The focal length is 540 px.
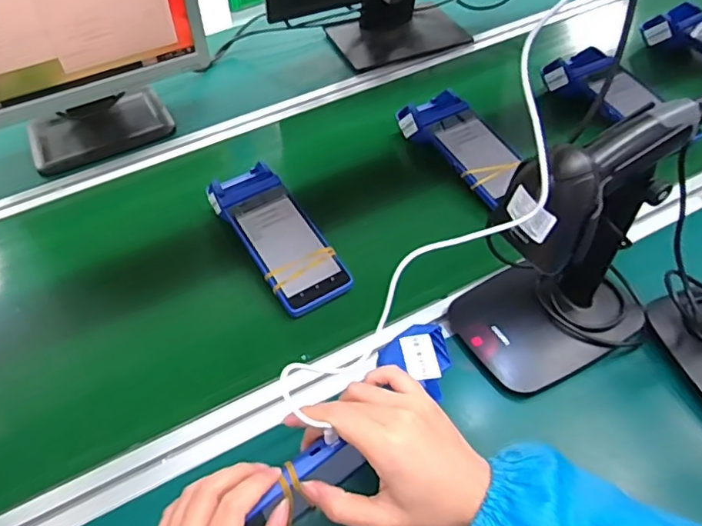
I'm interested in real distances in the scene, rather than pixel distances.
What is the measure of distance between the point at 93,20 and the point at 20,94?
145mm

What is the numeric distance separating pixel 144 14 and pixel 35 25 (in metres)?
0.14

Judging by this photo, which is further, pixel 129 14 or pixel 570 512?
pixel 129 14

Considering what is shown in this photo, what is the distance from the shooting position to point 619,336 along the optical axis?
1.748 feet

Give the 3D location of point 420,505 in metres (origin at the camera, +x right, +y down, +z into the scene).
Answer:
(0.046, 0.164, 0.376)

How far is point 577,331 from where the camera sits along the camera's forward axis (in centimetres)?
53.2

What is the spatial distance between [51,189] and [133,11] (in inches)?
10.57

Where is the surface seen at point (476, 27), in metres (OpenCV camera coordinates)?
(0.228, -0.437, 1.019)

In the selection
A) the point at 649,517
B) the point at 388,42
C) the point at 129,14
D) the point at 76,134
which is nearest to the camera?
the point at 649,517

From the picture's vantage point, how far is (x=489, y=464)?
1.369 feet

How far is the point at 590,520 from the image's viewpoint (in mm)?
387

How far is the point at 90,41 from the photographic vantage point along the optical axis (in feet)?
2.32

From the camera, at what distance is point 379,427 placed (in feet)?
1.24

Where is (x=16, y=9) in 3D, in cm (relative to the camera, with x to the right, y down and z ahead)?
(-41.3, -31.3, 63.6)

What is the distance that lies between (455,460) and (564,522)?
0.249ft

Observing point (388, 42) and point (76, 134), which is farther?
point (388, 42)

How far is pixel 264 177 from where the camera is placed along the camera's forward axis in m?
0.67

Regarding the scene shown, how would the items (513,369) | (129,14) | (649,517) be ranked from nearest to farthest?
(649,517) → (513,369) → (129,14)

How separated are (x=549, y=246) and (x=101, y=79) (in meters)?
0.67

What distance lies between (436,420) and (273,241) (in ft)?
0.93

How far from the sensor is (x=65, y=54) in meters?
0.70

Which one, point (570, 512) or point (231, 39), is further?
point (231, 39)

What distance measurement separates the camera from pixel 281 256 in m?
0.60
